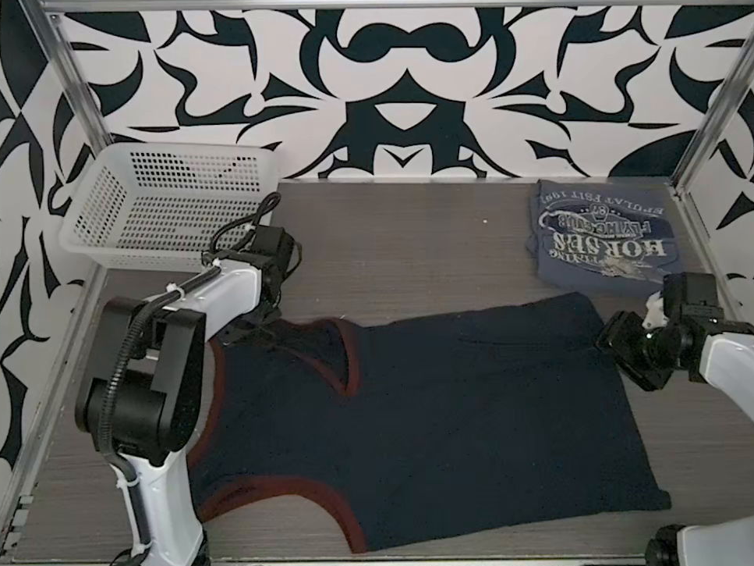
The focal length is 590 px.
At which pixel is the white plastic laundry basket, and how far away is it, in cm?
(165, 208), 118.1 cm
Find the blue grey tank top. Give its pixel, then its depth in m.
(593, 236), 1.115 m
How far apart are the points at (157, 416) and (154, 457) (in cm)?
4.1
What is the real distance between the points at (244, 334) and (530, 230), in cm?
58.3
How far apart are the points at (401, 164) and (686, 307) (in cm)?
66.7
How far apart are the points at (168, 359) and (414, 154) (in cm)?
80.8
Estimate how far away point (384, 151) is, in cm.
123.0
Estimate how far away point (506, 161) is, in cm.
125.1
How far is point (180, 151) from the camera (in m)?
1.17
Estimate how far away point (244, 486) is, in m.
0.83
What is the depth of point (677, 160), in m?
1.24
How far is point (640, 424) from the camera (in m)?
0.90
